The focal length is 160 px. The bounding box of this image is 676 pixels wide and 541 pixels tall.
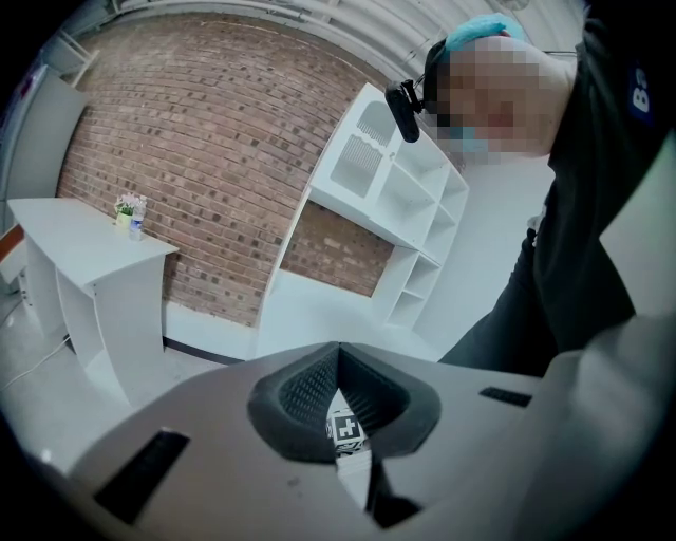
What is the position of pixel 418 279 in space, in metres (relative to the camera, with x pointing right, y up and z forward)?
(0.610, -0.097, 1.135)

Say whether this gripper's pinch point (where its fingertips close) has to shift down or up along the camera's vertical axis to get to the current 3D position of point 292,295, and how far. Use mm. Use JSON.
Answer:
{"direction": "down", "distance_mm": 98}

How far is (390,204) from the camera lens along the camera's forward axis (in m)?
0.98

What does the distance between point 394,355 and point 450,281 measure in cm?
138.4

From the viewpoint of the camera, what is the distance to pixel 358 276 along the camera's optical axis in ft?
3.74

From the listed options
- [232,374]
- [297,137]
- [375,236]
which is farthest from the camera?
[375,236]

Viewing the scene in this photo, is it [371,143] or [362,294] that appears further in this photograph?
[362,294]

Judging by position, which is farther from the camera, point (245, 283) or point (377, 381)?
point (245, 283)

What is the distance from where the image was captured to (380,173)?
658 millimetres

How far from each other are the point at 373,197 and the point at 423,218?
443 millimetres

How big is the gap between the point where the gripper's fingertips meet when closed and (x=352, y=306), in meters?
0.96

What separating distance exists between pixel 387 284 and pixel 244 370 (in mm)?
1034

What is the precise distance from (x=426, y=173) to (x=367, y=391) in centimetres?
131.8

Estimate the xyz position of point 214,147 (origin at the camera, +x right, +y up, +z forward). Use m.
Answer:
(-0.682, 0.661, 0.623)

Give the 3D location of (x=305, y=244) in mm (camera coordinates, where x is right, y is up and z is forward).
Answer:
(-199, 135, 952)

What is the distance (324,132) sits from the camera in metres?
0.81

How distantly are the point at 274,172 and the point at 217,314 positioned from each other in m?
0.95

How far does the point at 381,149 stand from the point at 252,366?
0.85 meters

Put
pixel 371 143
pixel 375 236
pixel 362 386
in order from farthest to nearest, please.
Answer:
1. pixel 375 236
2. pixel 371 143
3. pixel 362 386

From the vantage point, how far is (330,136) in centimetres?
82.9

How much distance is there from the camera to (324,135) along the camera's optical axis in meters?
0.82

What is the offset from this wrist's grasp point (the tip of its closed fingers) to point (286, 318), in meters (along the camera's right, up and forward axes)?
(-0.205, -0.144, 0.466)

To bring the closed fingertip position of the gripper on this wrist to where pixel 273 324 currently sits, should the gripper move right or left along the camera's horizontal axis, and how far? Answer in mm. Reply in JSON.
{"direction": "left", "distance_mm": 226}

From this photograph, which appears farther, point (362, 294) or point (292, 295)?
point (362, 294)

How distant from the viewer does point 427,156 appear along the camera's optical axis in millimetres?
861

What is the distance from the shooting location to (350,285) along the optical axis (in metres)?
1.14

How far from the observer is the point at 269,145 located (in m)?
0.73
